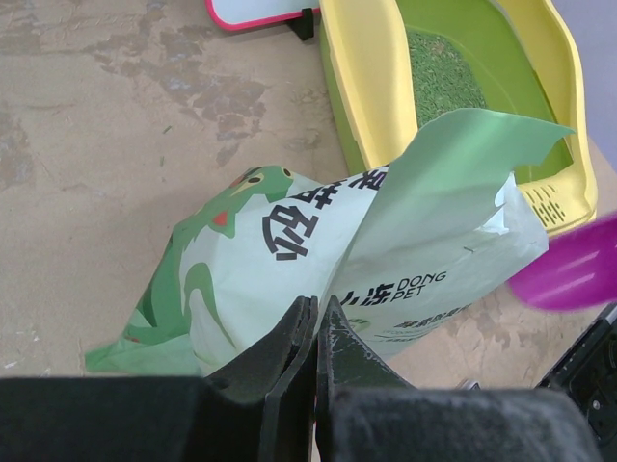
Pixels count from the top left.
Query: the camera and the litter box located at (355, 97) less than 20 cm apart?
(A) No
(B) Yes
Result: A
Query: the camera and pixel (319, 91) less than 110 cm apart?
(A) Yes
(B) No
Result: A
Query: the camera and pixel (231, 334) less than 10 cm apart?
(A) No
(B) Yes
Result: A
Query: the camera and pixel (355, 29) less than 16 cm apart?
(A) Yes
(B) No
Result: B
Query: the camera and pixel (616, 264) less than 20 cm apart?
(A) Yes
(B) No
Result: B
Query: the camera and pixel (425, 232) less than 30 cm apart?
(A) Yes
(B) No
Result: A
